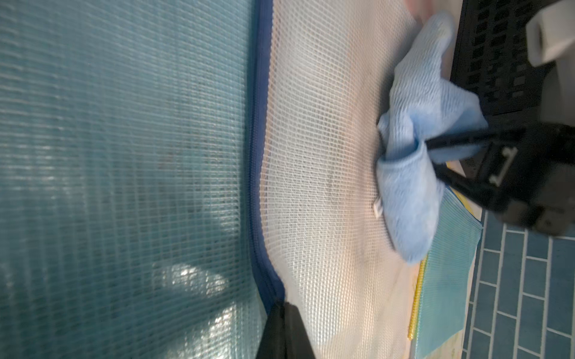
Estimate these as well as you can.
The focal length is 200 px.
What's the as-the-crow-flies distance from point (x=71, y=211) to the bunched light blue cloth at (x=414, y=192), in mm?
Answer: 200 mm.
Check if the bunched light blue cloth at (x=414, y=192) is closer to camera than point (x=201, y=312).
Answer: No.
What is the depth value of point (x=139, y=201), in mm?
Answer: 73 mm.
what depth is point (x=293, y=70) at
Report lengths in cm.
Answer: 10.7 cm.
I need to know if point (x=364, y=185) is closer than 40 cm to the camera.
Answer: Yes.
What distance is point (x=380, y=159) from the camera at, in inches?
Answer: 6.4 in.
